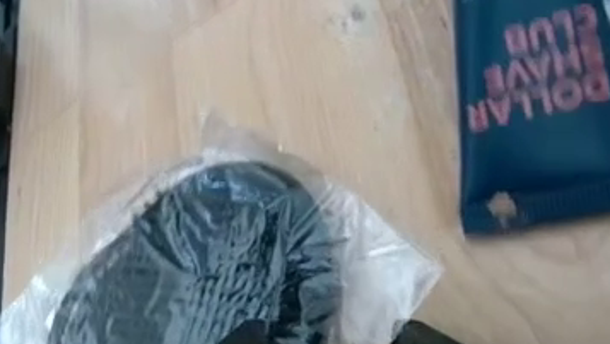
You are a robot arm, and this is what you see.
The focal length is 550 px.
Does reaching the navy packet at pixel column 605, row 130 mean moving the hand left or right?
right
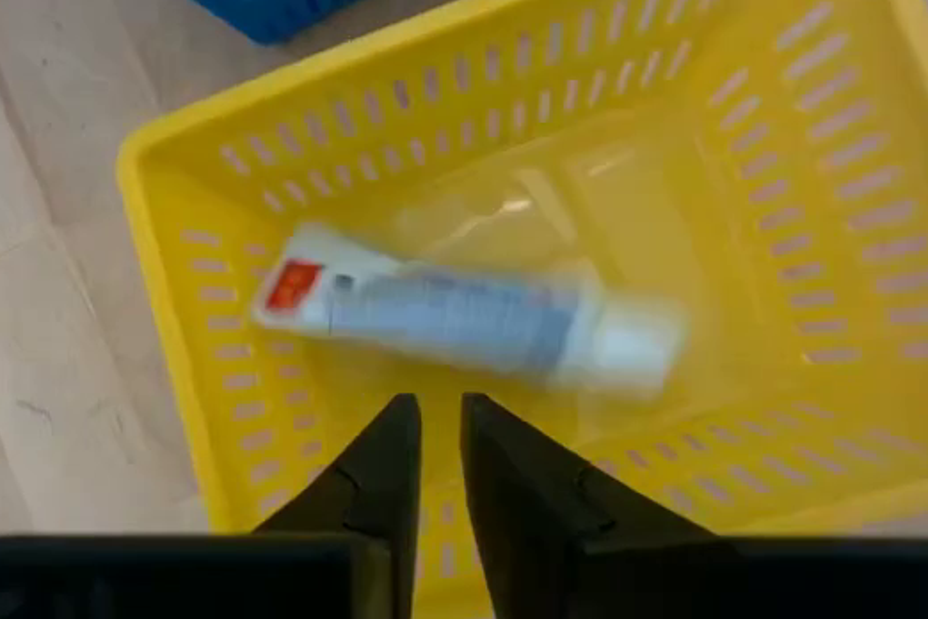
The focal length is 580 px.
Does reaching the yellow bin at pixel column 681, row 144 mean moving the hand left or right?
right
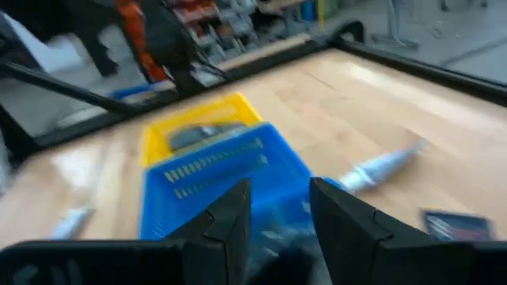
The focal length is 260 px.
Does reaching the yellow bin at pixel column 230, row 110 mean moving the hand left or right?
left
